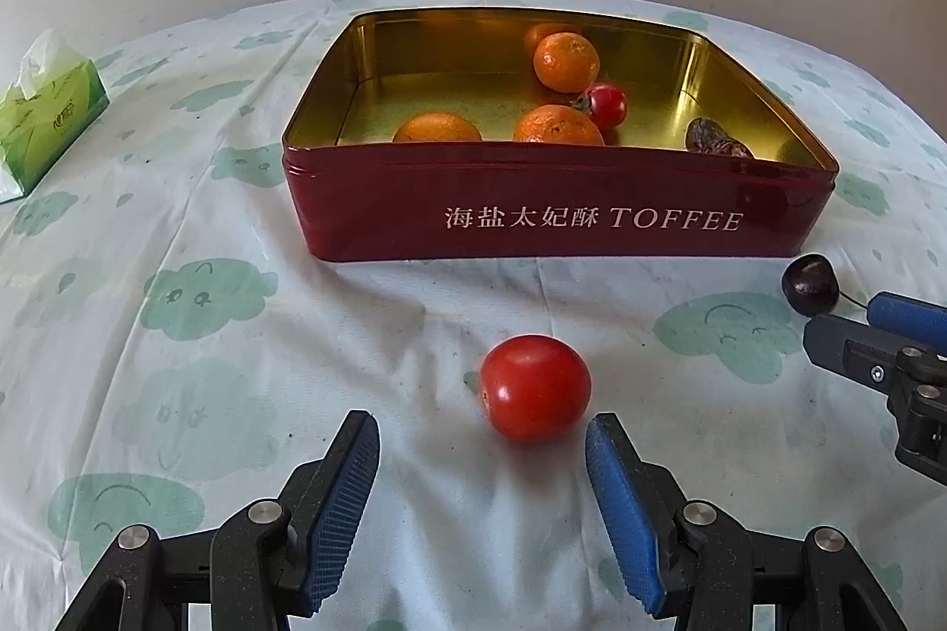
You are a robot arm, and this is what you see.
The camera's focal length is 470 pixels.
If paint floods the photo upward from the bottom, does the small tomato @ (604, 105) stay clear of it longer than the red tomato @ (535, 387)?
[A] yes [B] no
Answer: A
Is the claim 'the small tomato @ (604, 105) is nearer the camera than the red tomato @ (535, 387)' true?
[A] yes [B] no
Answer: B
